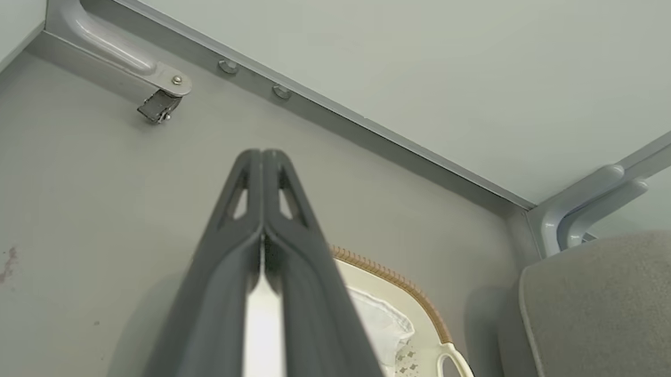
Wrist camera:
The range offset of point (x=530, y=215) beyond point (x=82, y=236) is 47.7 centimeters.
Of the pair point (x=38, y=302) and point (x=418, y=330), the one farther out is point (x=418, y=330).
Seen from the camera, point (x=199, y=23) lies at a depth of 63.0 centimeters.
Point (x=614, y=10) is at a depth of 62.0 centimeters.
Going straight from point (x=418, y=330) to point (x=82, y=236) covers 39.4 centimeters.
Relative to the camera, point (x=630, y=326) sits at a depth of 55.3 centimeters.
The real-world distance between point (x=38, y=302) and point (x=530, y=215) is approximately 86.8 centimeters.
